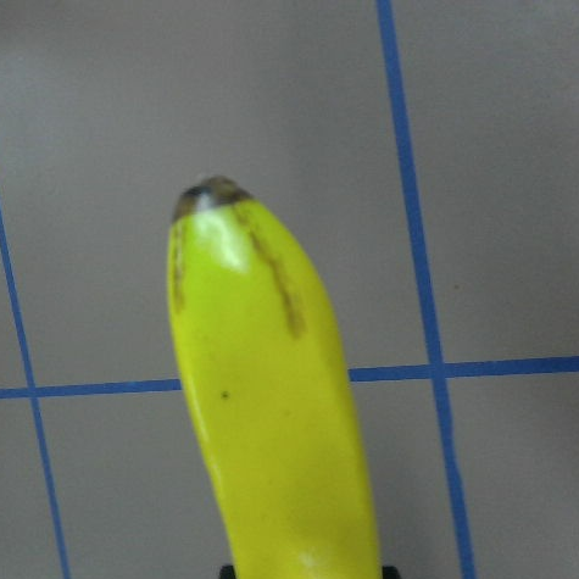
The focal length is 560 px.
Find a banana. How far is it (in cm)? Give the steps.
Location: (252, 319)
Endpoints: (188, 403), (346, 370)
Span in the image = √((346 − 188)² + (403 − 370)²) = 161 px
Real span ≈ 3.4 cm
Distance from the camera = focal length × real span / span in the image = 560 × 3.4 / 161 = 11.8 cm
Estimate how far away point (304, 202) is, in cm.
41.9
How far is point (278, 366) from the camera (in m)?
0.110
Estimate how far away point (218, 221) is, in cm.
11.0
